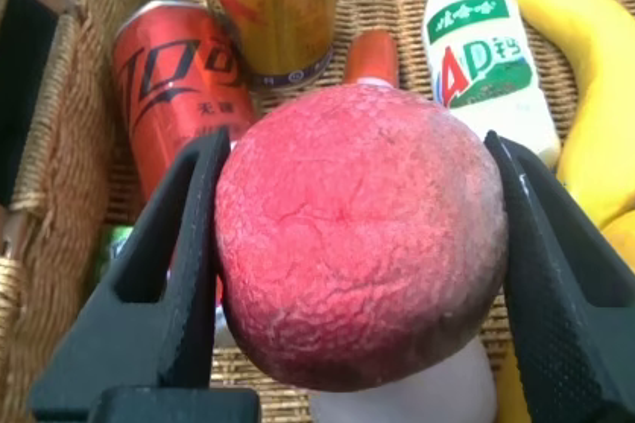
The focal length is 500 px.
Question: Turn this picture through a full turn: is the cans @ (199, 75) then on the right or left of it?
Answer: left

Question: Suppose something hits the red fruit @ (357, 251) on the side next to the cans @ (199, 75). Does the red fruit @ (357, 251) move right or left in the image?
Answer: right

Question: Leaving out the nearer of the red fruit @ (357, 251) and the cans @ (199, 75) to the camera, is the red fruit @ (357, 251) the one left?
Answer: no

